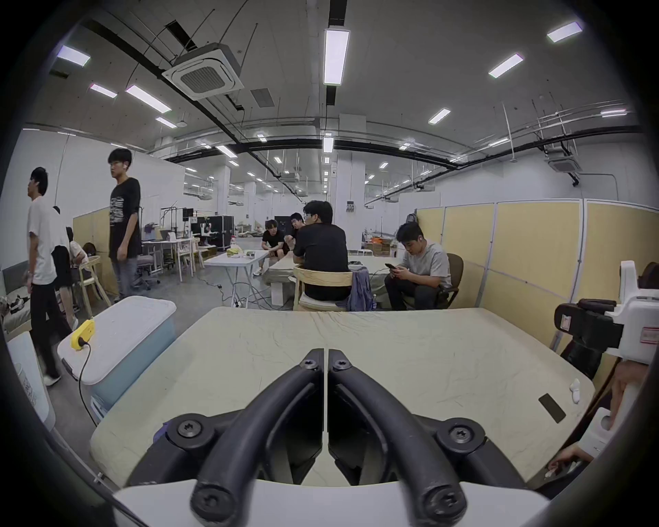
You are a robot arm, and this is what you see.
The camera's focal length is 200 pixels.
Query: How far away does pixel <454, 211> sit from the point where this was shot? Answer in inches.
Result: 84.5 inches
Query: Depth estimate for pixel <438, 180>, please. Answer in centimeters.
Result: 818.0 centimeters
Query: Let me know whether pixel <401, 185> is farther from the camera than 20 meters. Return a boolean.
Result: False
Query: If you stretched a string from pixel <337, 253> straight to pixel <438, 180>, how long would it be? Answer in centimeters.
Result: 958.9 centimeters
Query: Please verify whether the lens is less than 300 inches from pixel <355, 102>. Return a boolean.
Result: True
